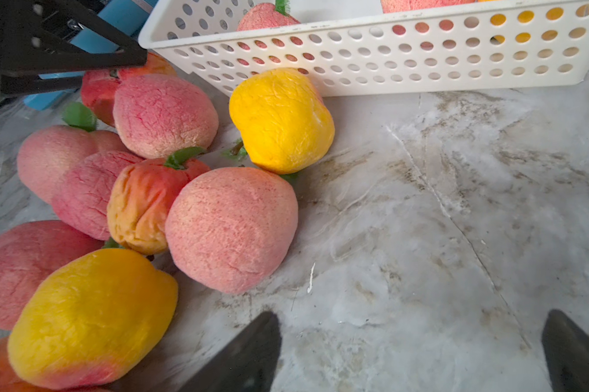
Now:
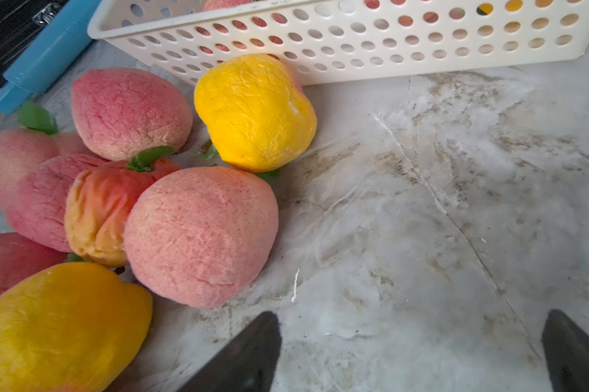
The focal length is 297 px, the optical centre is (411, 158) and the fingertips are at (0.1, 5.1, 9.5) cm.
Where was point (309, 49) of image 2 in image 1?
[336, 65]
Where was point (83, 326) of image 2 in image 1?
[125, 304]
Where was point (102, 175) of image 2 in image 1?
[145, 170]
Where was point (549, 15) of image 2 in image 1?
[553, 47]
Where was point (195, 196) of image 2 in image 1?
[232, 192]
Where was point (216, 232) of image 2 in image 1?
[248, 224]
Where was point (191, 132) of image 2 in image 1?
[216, 134]
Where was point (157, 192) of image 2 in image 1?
[198, 187]
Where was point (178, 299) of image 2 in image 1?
[210, 284]
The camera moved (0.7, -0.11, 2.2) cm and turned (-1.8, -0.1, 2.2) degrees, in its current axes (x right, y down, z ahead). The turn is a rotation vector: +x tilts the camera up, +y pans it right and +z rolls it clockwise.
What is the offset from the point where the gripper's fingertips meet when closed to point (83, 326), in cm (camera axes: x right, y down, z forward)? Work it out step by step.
Same point in image 1: (125, 304)
Lens distortion: small
Corrected for the turn = (125, 304) rotated by (1.8, 0.1, -2.2) degrees = (136, 303)
Parallax in x = 136 - 83 = 53 px
Pixels from centre = 136 - 411 = -275 px
Depth = (focal length * move right - pixels from centre * move ahead) / parallax = (297 * 0.7 - (-275) * 2.2) / 53 = (207.9 - (-605)) / 53 = 812.9 / 53 = 15.3 cm
Right of the camera: about -17.0 cm
Down from the camera: about 8.1 cm
Offset = (right, down, depth) - fingertips = (-17.0, 8.1, 15.3) - (0.1, 5.1, 9.5) = (-17.1, 3.0, 5.8) cm
Between the fingers? no
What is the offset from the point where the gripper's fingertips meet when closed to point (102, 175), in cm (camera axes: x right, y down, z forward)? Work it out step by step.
Same point in image 1: (145, 170)
Lens distortion: small
Corrected for the turn = (145, 170) rotated by (1.8, 0.1, -2.2) degrees = (147, 171)
Parallax in x = 147 - 102 = 45 px
Pixels from centre = 147 - 411 = -264 px
Depth = (focal length * move right - pixels from centre * move ahead) / parallax = (297 * 0.7 - (-264) * 2.2) / 45 = (207.9 - (-580.8)) / 45 = 788.7 / 45 = 17.5 cm
Right of the camera = (x - centre x) * depth / focal length = (102 - 411) * 17.5 / 297 = -18.2 cm
Down from the camera = (y - centre y) * depth / focal length = (175 - 158) * 17.5 / 297 = 1.0 cm
Offset = (right, down, depth) - fingertips = (-18.2, 1.0, 17.5) - (0.1, 5.1, 9.5) = (-18.3, -4.1, 8.0) cm
Between the fingers? no
